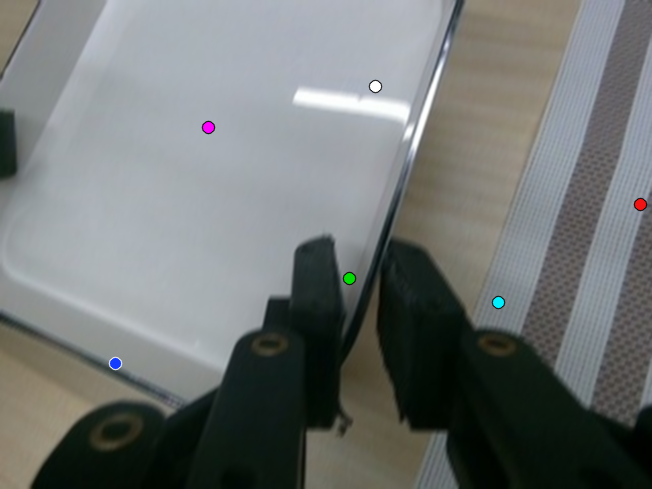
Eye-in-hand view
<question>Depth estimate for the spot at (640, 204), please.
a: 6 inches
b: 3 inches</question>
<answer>a: 6 inches</answer>
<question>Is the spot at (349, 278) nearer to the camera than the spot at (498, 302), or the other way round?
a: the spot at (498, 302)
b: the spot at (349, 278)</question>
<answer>b: the spot at (349, 278)</answer>
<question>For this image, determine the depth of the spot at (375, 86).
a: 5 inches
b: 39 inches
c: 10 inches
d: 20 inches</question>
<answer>a: 5 inches</answer>
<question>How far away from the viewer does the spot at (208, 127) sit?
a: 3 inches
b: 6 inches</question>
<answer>b: 6 inches</answer>
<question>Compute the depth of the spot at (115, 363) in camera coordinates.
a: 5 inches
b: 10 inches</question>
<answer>a: 5 inches</answer>
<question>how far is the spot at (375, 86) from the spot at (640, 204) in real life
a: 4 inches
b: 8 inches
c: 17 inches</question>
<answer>a: 4 inches</answer>
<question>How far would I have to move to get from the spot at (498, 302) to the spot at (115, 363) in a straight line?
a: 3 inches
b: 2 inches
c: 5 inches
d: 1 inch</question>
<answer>c: 5 inches</answer>
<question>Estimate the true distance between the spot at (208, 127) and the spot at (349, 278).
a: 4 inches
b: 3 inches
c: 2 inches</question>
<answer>b: 3 inches</answer>
